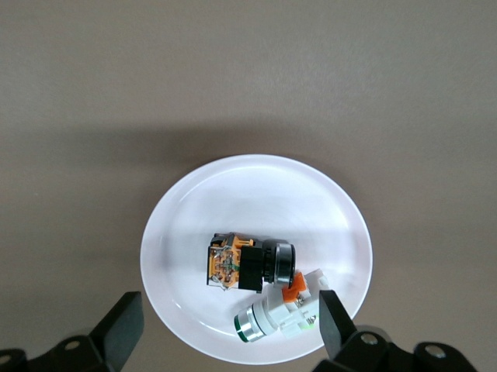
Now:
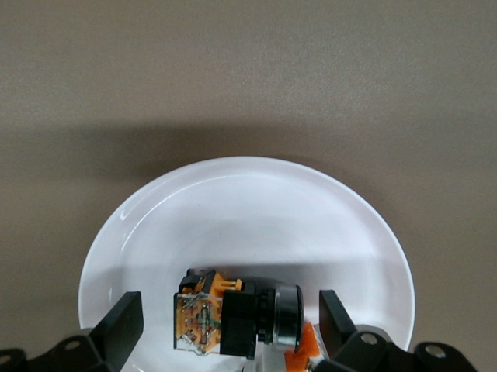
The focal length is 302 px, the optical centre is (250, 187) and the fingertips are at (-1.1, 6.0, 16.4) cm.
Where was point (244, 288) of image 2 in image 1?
[255, 245]
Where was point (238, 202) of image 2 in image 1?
[251, 186]
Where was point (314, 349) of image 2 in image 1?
[302, 287]
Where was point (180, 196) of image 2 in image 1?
[210, 181]
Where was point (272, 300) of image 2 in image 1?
[274, 253]
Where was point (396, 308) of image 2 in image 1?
[360, 261]
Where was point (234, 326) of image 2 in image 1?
[249, 269]
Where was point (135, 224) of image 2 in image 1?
[178, 201]
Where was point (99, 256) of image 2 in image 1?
[154, 223]
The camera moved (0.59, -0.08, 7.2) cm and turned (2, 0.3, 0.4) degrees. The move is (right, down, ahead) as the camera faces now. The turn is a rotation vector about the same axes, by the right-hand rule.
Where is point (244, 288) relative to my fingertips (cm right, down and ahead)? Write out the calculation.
Same point in image 1: (255, 245)
Lens distortion: small
With the camera's turn undone = (255, 245) rotated by (-2, -0.3, -0.4) degrees = (254, 256)
Shift in y = 256 - 288 = -32 px
Pixels from centre = 256 - 187 = 69 px
Depth = (focal length · move down - pixels from centre · move ahead) / shift = (302 · (-0.08) - 69 · 7.2) / (-32) = (-24.16 - 496.8) / (-32) = -520.96 / (-32) = 16.3 cm
Right of the camera = (x - centre x) · depth / focal length = (244 - 250) · 16.3 / 302 = -0.3 cm
Down from the camera = (y - centre y) · depth / focal length = (288 - 187) · 16.3 / 302 = 5.5 cm
From the fingertips = (right, down, depth) - fingertips = (-0.3, 5.5, 16.3) - (-1.1, 6.0, 16.4) = (0.8, -0.5, -0.1) cm
Between the fingers? yes
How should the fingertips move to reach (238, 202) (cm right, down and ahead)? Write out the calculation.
Same point in image 1: (251, 186)
Lens distortion: small
With the camera's turn undone = (251, 186) rotated by (-2, -0.3, -0.4) degrees = (249, 197)
Shift in x = 249 - 238 = 11 px
Pixels from centre = 249 - 250 = -1 px
Depth = (focal length · move right - pixels from centre · move ahead) / shift = (302 · 0.59 - (-1) · 7.2) / 11 = (178.18 - (-7.2)) / 11 = 185.38 / 11 = 16.9 cm
Right of the camera = (x - centre x) · depth / focal length = (238 - 250) · 16.9 / 302 = -0.7 cm
Down from the camera = (y - centre y) · depth / focal length = (202 - 187) · 16.9 / 302 = 0.8 cm
From the fingertips = (right, down, depth) - fingertips = (-0.7, 0.8, 16.9) - (-1.1, 6.0, 16.4) = (0.4, -5.2, 0.5) cm
Between the fingers? no
